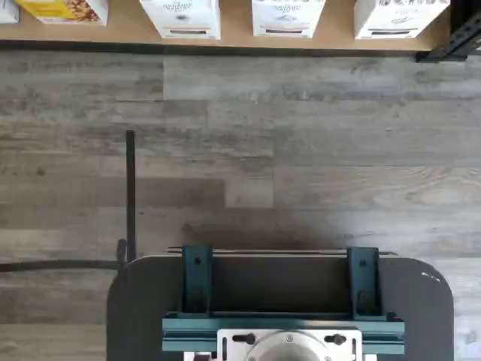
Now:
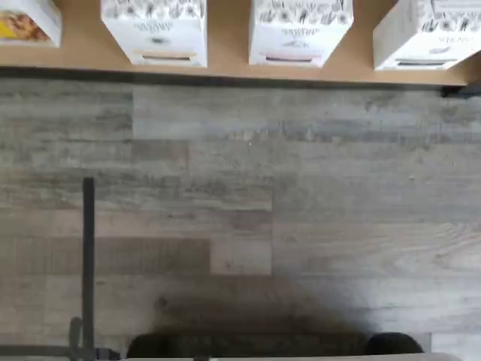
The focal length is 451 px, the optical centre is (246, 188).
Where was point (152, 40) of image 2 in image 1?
[177, 17]
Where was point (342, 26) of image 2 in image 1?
[319, 3]
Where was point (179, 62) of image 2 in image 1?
[198, 35]
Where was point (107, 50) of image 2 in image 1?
[143, 28]
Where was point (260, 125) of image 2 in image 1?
[264, 88]
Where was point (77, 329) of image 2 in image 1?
[123, 247]
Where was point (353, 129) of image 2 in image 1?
[341, 90]
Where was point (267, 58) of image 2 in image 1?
[266, 30]
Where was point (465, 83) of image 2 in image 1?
[430, 48]
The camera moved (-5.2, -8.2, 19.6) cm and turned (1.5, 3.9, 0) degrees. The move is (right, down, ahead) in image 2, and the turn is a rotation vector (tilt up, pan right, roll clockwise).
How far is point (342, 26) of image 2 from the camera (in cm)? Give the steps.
In image 1: (319, 3)
Lens distortion: small
Without the rotation = (319, 3) rotated by (-1.5, -3.9, 0) degrees = (287, 18)
Shift in x = 287 - 342 = -55 px
Pixels from centre = 287 - 246 = 41 px
Depth = (focal length · move right - pixels from centre · move ahead) / shift = (451 · (-5.2) - 41 · 19.6) / (-55) = (-2345.2 - 803.6) / (-55) = -3148.8 / (-55) = 57.3 cm
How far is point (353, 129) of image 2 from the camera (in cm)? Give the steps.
In image 1: (341, 90)
Lens distortion: small
Without the rotation = (341, 90) rotated by (-1.5, -3.9, 0) degrees = (309, 103)
Shift in x = 309 - 353 = -44 px
Pixels from centre = 309 - 246 = 63 px
Depth = (focal length · move right - pixels from centre · move ahead) / shift = (451 · (-5.2) - 63 · 19.6) / (-44) = (-2345.2 - 1234.8) / (-44) = -3580 / (-44) = 81.4 cm
